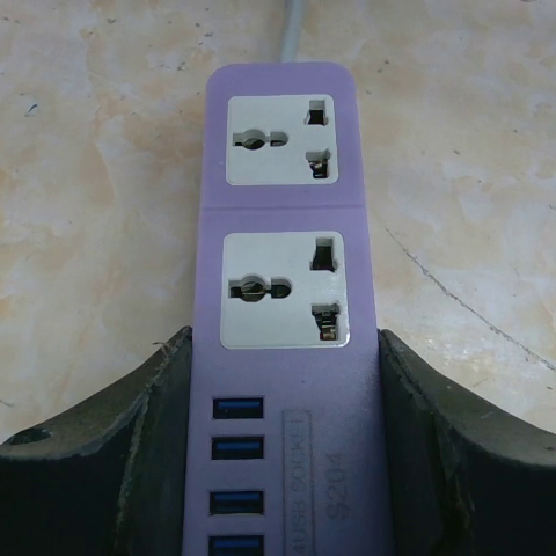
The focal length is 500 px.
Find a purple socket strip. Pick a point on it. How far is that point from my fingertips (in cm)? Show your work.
Where the fingertips would meet: pixel (288, 343), depth ≈ 14.9 cm
Purple socket strip: pixel (295, 500), depth ≈ 11.5 cm
Forward = object depth - fingertip depth = 11.5 - 14.9 = -3.4 cm
Right of the fingertips ≈ 0.2 cm
Down from the fingertips ≈ 3.2 cm
Distance = sqrt(forward^2 + right^2 + down^2) = sqrt((-3.4)^2 + 0.2^2 + 3.2^2) = 4.7 cm
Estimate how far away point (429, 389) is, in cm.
9.9
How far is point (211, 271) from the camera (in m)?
0.137
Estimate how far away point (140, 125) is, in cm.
19.4
